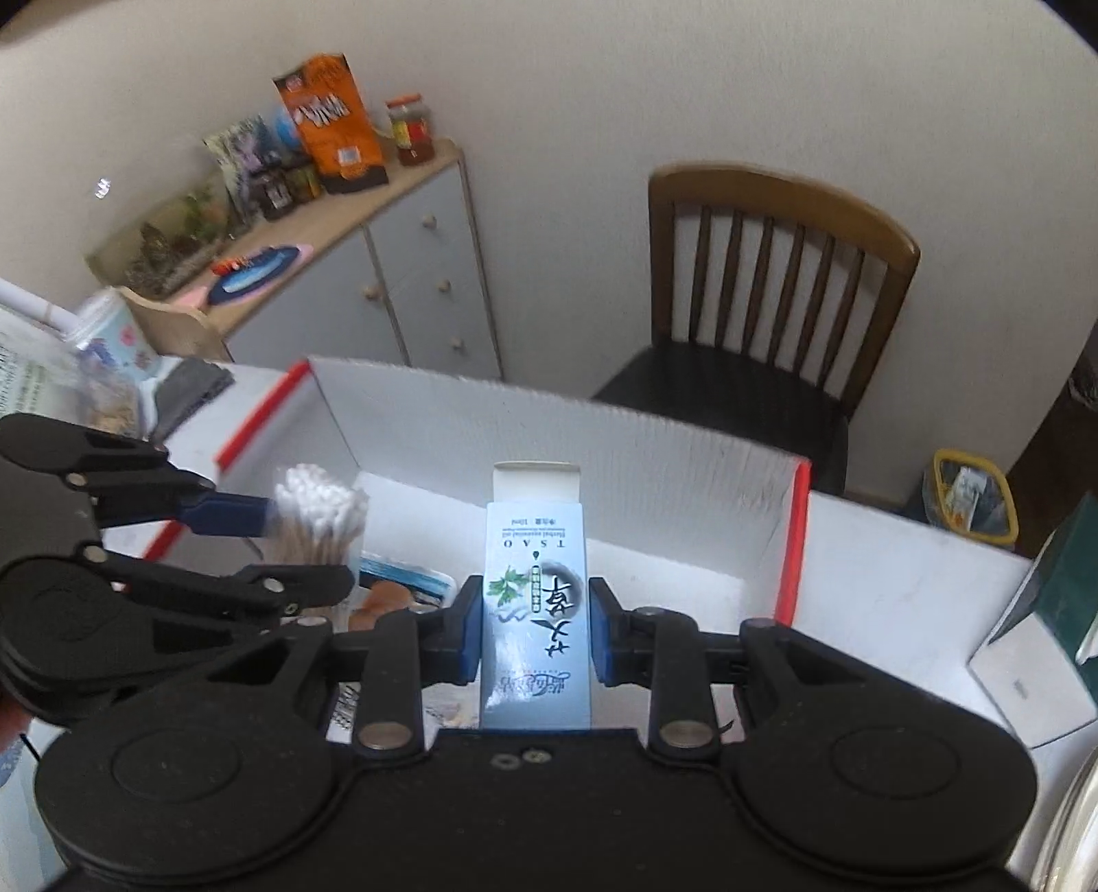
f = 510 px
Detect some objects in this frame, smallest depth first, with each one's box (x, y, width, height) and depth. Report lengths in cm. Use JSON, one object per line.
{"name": "green and white box", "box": [481, 462, 110, 268], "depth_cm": 12.0}
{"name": "white cardboard box", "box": [146, 359, 663, 370], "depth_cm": 25.2}
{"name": "dark gray cloth", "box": [148, 357, 86, 87], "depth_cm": 45.3}
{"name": "wooden chair", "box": [117, 287, 114, 75], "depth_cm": 47.8}
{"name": "blue plate", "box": [207, 246, 93, 60], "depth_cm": 57.0}
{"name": "orange snack bag", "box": [274, 55, 114, 137], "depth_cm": 59.6}
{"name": "white cabinet", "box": [227, 230, 177, 139], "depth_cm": 65.2}
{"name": "glass jar", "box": [250, 167, 44, 54], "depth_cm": 67.6}
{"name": "glass jar", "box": [283, 157, 40, 48], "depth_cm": 71.4}
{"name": "glass jar", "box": [386, 93, 49, 74], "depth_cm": 71.8}
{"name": "wooden chair", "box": [595, 164, 325, 330], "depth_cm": 81.4}

